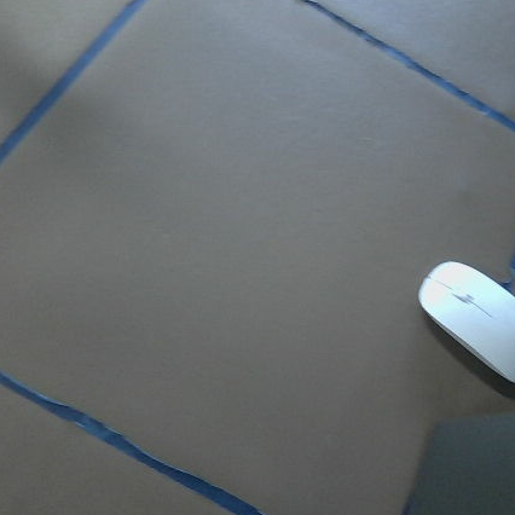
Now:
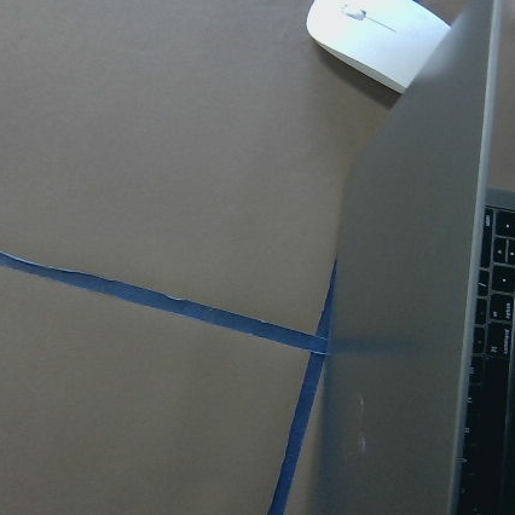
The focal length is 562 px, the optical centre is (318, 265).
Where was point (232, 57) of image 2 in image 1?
[353, 308]
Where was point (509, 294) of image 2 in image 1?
out of view
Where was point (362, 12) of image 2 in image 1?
[467, 296]
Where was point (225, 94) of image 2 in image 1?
[342, 338]
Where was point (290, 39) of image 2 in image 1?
[403, 301]
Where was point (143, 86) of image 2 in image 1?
[278, 320]
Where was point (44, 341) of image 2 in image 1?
out of view
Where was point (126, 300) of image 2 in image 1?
[224, 508]
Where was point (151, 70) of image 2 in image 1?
[288, 308]
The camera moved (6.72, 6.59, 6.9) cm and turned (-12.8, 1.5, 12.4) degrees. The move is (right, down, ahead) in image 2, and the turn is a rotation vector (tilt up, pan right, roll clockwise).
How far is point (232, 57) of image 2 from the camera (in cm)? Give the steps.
Match in image 1: (353, 308)
Lens distortion: small
Without the rotation = (353, 308) rotated by (12.8, -1.5, -12.4) degrees = (333, 176)
Disparity in y = 176 - 57 = 119 px
Pixels from centre = 176 - 265 = -89 px
Depth = (focal length * move down - pixels from centre * move ahead) / disparity = (562 * 6.59 - (-89) * 6.9) / 119 = (3703.58 - (-614.1)) / 119 = 4317.68 / 119 = 36.3 cm
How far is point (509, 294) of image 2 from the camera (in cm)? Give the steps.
Match in image 1: out of view, so can't triangulate
Depth ~ 36.6 cm
